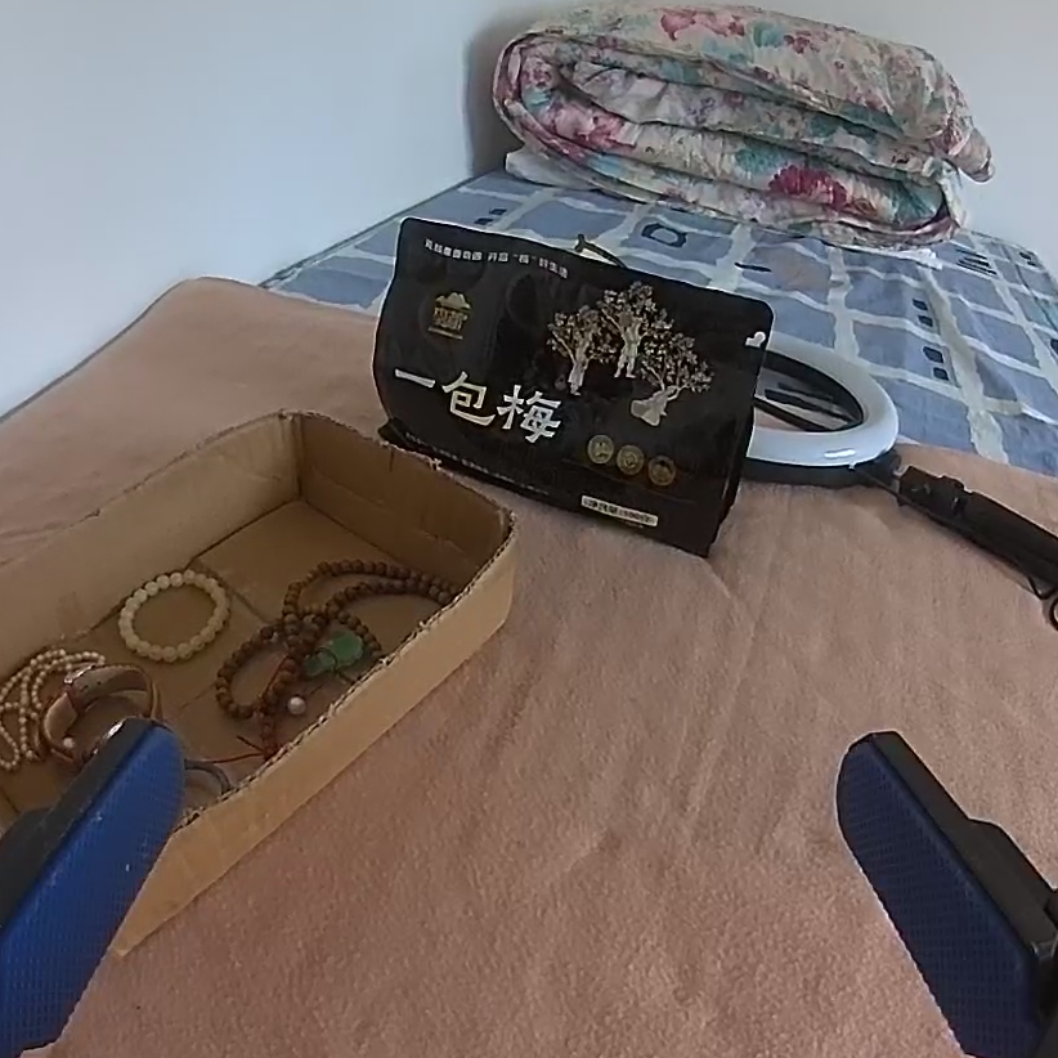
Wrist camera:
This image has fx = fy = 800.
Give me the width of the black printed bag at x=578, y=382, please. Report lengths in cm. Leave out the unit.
14.4
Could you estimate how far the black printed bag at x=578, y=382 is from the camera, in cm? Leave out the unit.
45.4
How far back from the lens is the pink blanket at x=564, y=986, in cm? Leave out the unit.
24.7
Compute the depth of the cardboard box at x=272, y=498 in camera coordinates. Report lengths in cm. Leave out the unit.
45.2
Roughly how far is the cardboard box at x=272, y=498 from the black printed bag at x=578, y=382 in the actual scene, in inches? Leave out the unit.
7.5
